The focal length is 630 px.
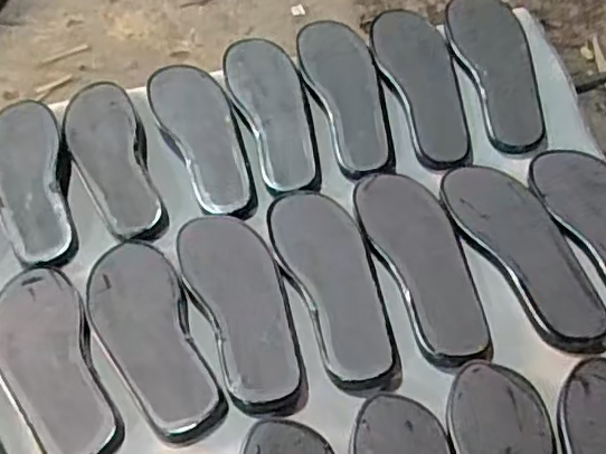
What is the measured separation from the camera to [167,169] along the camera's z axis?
0.798 meters

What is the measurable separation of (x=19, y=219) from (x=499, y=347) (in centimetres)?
56.1

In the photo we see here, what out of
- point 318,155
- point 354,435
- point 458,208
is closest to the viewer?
point 354,435

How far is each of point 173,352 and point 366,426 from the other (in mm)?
200

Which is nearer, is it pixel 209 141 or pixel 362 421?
pixel 362 421

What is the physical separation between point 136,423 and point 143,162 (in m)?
0.344

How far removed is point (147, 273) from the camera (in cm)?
69.9

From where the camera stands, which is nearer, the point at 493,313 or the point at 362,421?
the point at 362,421

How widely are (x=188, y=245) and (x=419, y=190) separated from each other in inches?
11.12

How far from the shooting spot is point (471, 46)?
85.4cm

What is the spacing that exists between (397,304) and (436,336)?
0.054 metres

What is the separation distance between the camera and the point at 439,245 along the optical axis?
71.4 centimetres

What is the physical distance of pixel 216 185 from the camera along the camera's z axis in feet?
2.517

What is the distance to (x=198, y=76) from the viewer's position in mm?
842

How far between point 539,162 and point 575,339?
24.6 centimetres

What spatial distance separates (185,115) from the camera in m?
0.805

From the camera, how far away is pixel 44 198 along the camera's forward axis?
756 mm

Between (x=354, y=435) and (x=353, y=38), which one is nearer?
(x=354, y=435)

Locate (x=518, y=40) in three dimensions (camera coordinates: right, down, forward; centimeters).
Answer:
(29.0, -25.1, 85.6)

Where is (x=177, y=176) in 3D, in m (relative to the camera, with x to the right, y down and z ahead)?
(-0.157, -0.063, 0.792)

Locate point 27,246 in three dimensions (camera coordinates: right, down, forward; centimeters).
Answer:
(-32.1, 2.3, 74.0)

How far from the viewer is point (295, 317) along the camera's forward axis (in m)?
0.673

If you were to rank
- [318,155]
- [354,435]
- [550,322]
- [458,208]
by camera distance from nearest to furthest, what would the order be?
[354,435], [550,322], [458,208], [318,155]
